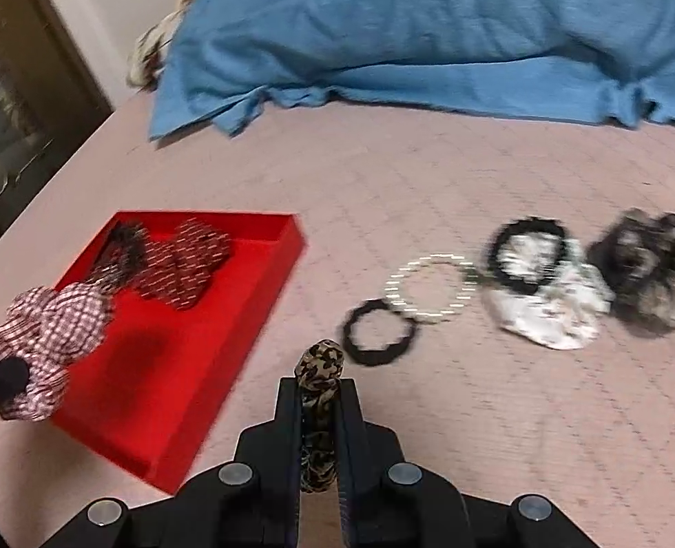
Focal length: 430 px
Between the dark gauzy scrunchie at x=656, y=274 and point x=491, y=162, the one that comes first in depth is the dark gauzy scrunchie at x=656, y=274.
Between point x=240, y=58 and the black scrunchie at x=528, y=253, the one lying at greater depth is point x=240, y=58.
The white patterned scrunchie at x=559, y=312 and point x=355, y=431 differ in depth, and the closer of them is point x=355, y=431.
Between point x=617, y=499 and point x=93, y=188, the one lying at greater depth is point x=93, y=188.
Point x=91, y=96 lies at roughly 106 centimetres from the camera.
The estimated depth of point x=506, y=535 from the camera is 6 centimetres.
Straight-line distance, point x=506, y=535 to the white patterned scrunchie at x=559, y=312: 21 centimetres.
